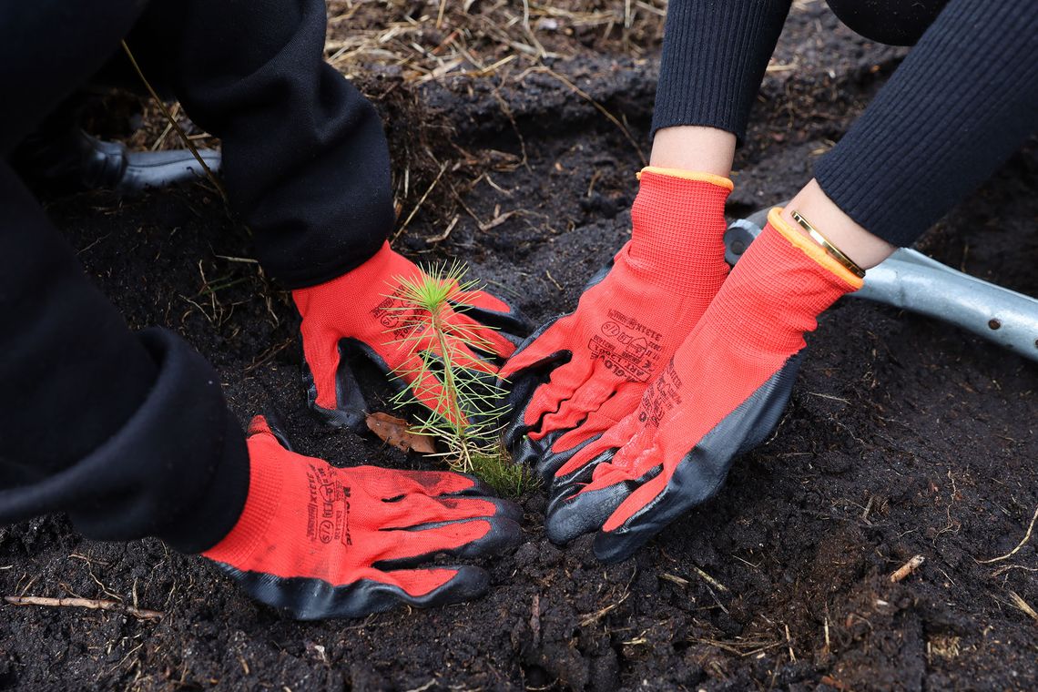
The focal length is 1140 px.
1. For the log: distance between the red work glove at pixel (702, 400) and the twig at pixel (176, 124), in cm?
The distance is about 39.1 cm.
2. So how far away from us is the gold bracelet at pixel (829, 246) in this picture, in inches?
The gold bracelet at pixel (829, 246) sits about 24.2 in away.
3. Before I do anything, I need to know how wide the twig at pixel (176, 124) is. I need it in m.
0.003 m wide.
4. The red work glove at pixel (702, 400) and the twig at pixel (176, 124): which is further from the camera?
My answer is the twig.
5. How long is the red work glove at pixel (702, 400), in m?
My estimate is 0.218 m.
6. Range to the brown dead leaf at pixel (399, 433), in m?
Around 0.748 m.
